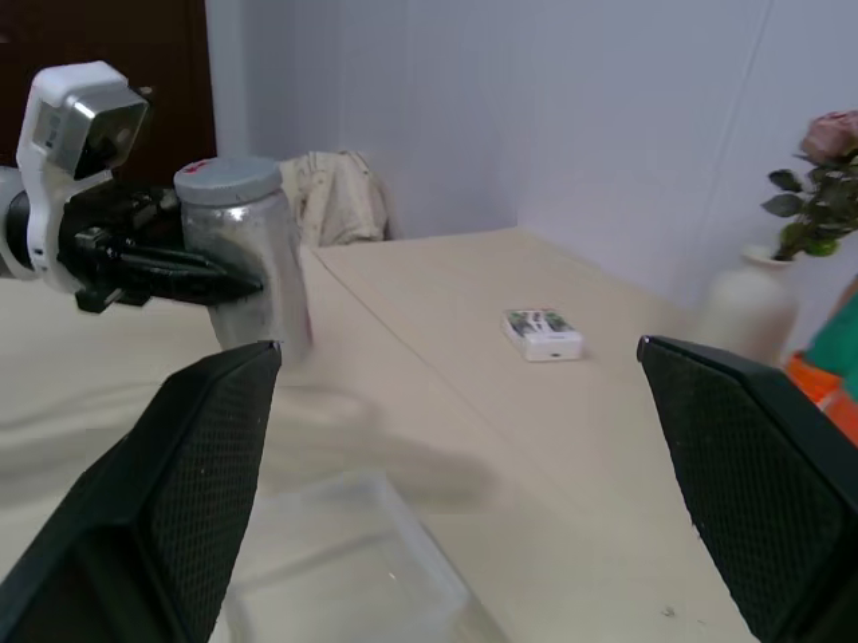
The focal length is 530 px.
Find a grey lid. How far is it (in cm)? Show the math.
Pixel: (212, 181)
Edge pixels: (174, 181), (280, 181)
Span in the image = 280 - 174 = 106 px
True span ≈ 4.7 cm
Distance from the camera = focal length × true span / span in the image = 530 × 4.7 / 106 = 23.5 cm
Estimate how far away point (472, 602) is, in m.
0.29
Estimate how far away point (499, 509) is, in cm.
35.3
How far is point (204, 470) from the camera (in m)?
0.07
